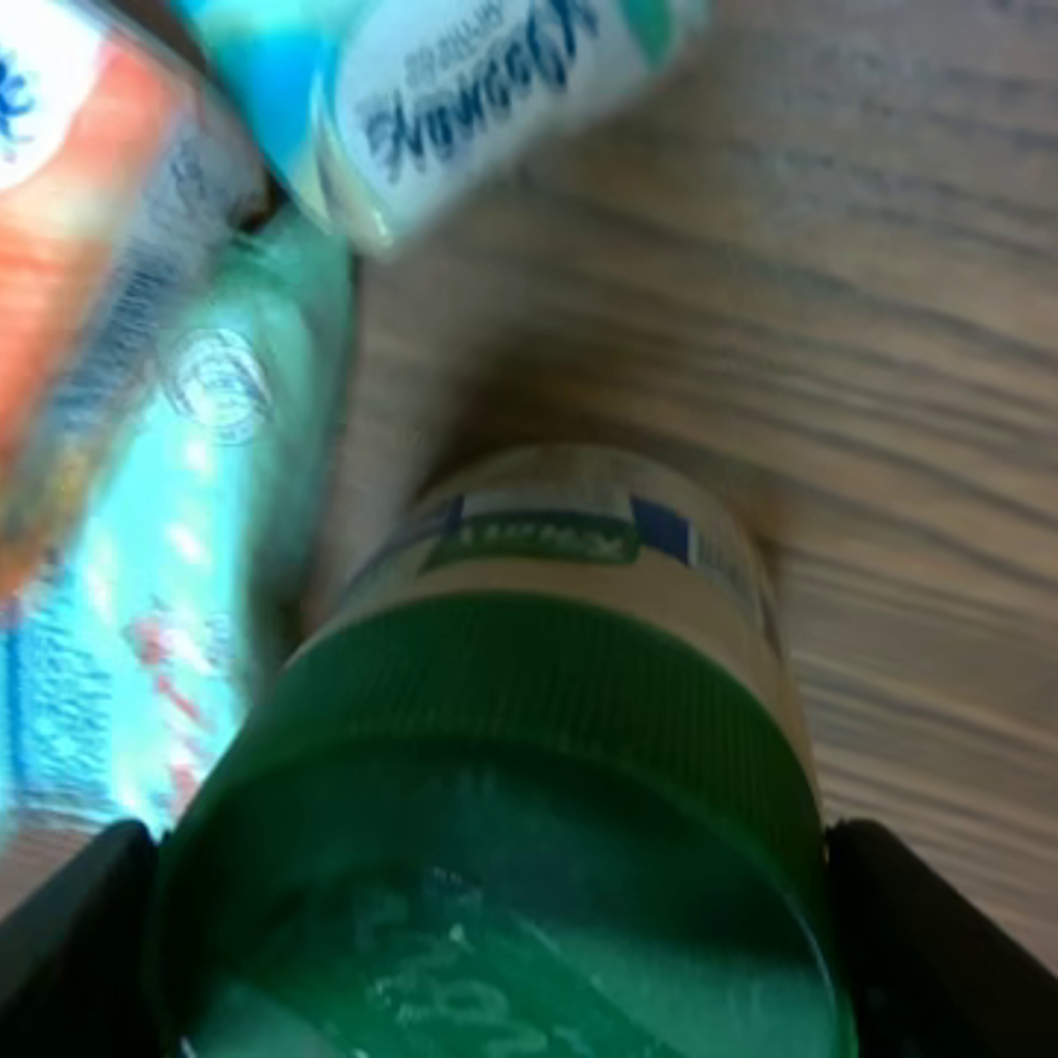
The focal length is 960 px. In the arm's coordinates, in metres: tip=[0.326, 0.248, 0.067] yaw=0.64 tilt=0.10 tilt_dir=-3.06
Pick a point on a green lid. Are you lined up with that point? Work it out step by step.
Green lid: pixel (492, 853)
Going straight down, the gripper lands at: (524, 874)
Error right in the image ≈ -0.001 m
Error up in the image ≈ 0.017 m
Image right, in the arm's axes = (cos(yaw), sin(yaw)) = (cos(0.64), sin(0.64)) = (0.802, 0.597)
Image up, in the arm's axes = (-sin(yaw), cos(yaw)) = (-0.597, 0.802)
Move = error right * image right + error up * image up = -0.001 * (0.802, 0.597) + 0.017 * (-0.597, 0.802) = (-0.011, 0.013) m
Target = tip + move = (0.326, 0.248) + (-0.011, 0.013) = (0.315, 0.261) m
Distance to move = sqrt((-0.011)^2 + 0.013^2) = 0.017 m
Lined up (within 0.02 m)? 0.017 < 0.02, so yes
